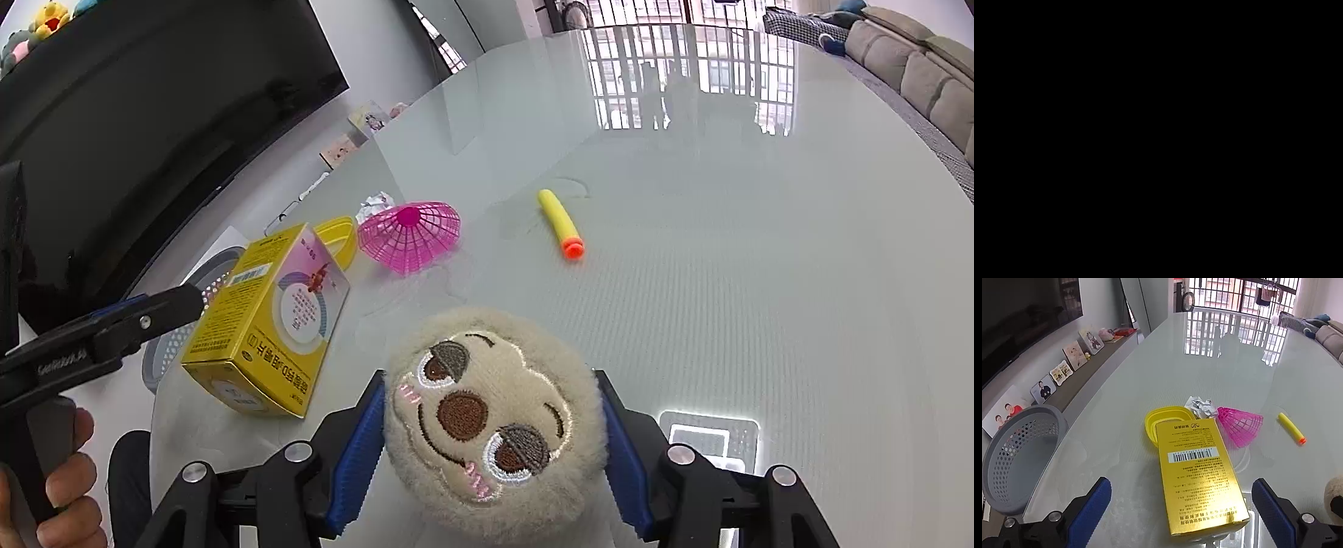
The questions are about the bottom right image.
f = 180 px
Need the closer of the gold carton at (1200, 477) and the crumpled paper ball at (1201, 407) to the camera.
gold carton

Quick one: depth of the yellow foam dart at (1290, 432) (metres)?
0.280

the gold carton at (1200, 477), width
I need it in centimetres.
6.3

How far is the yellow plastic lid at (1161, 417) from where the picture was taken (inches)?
11.1

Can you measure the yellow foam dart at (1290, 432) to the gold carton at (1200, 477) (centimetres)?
22.1

